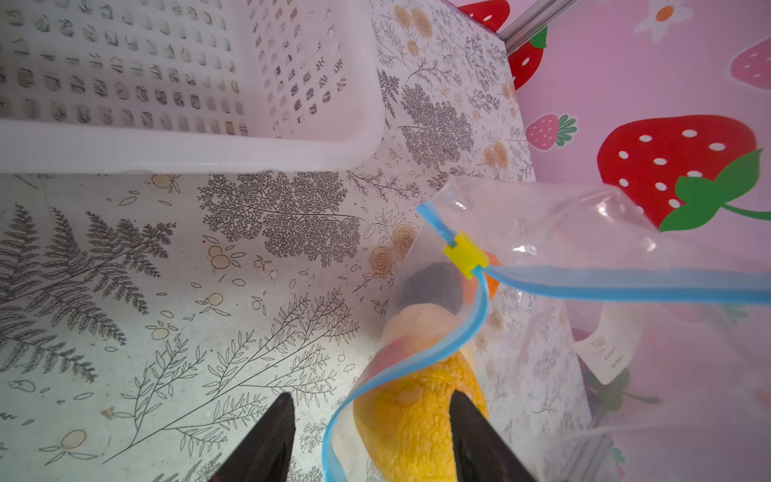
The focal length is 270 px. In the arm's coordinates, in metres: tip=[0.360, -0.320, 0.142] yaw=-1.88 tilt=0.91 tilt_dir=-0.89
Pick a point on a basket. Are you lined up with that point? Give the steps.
Basket: at (156, 86)
Where the gripper would land if it went straight down: (269, 368)
Offset right in the picture ≈ -0.091 m
Offset up in the picture ≈ 0.171 m
Picture right, in the arm's axes = (cos(yaw), sin(yaw)) = (cos(-1.88), sin(-1.88)) = (-0.304, -0.953)
Picture up, in the arm's axes = (-sin(yaw), cos(yaw)) = (0.953, -0.304)
Move = offset right × picture right + offset up × picture up = -0.091 × (-0.304, -0.953) + 0.171 × (0.953, -0.304) = (0.191, 0.035) m
New position = tip + move = (0.360, -0.320) + (0.191, 0.035) = (0.551, -0.285) m
Distance to move = √(0.191² + 0.035²) = 0.194 m
Lined up (within 0.02 m)? 0.194 ≥ 0.02, so no
